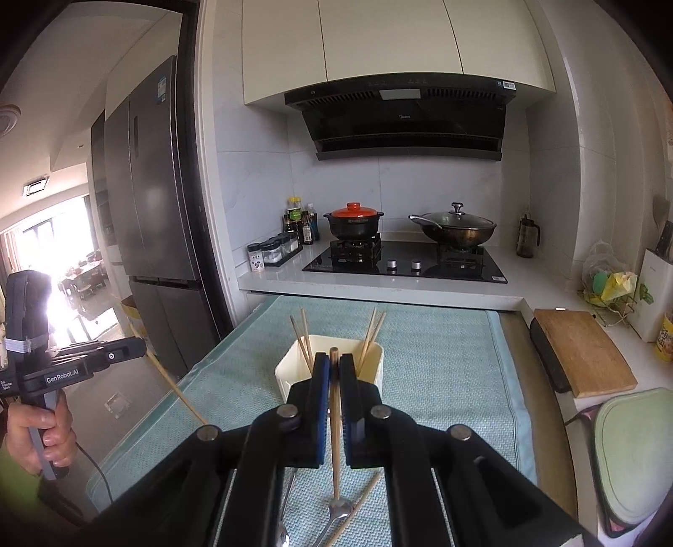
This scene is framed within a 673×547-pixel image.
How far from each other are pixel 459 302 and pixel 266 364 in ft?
1.88

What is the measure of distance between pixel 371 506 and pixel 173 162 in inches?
46.09

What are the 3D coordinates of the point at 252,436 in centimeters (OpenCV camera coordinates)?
(-2.2, 4.1, 6.1)

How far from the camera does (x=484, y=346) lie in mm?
562

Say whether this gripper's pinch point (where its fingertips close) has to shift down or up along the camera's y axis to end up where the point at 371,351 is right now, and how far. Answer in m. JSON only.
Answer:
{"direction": "down", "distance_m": 0.070}

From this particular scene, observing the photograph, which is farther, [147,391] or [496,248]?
[147,391]

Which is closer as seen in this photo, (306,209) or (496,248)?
(496,248)

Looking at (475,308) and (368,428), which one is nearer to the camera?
(368,428)

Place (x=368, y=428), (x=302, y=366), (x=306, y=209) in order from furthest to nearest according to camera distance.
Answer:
(x=306, y=209)
(x=302, y=366)
(x=368, y=428)

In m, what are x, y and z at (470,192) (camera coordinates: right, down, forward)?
(0.657, -0.471, 1.049)

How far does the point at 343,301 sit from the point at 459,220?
51.4 centimetres

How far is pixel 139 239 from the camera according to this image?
1068 mm

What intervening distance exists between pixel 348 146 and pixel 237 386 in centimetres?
107.5

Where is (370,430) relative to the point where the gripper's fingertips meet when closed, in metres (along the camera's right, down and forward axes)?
(0.010, 0.006, -0.060)

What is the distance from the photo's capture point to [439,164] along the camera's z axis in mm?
1046

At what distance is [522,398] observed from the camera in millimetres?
391

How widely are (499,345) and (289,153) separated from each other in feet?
4.27

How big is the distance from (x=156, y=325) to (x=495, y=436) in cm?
172.1

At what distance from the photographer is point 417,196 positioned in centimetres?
115.2

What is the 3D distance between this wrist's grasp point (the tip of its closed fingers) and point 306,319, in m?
0.64

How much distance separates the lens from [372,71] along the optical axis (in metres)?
0.65

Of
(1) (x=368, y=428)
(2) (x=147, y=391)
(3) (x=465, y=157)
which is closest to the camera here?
(1) (x=368, y=428)

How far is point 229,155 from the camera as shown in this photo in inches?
33.08

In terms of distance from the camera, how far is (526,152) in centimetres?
84.4

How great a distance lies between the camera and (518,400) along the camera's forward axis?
388 mm

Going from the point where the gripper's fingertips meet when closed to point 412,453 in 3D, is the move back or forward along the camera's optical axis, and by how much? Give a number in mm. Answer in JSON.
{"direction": "back", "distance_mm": 74}

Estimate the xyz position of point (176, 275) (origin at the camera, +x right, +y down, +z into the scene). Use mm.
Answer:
(-723, -72, 1037)
